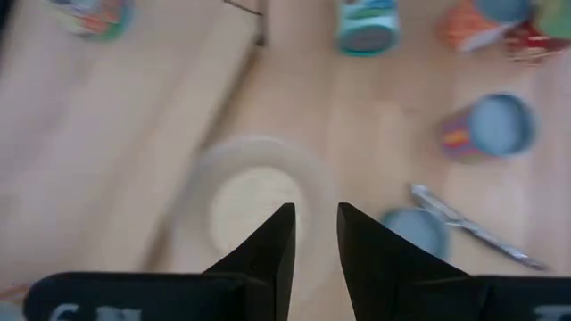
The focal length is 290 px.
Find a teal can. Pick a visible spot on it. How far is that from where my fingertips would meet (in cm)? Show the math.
Where the fingertips would meet: at (315, 214), depth ≈ 11.0 cm
Teal can: at (368, 17), depth ≈ 28.0 cm
Forward = object depth - fingertip depth = 28.0 - 11.0 = 17.0 cm
Right of the fingertips ≈ 6.8 cm
Down from the fingertips ≈ -16.2 cm
Distance = √(forward² + right² + down²) = √(17.0² + 6.8² + (-16.2)²) = 24.4 cm
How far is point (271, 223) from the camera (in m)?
0.086
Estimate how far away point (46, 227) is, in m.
0.254
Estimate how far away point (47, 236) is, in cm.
25.3
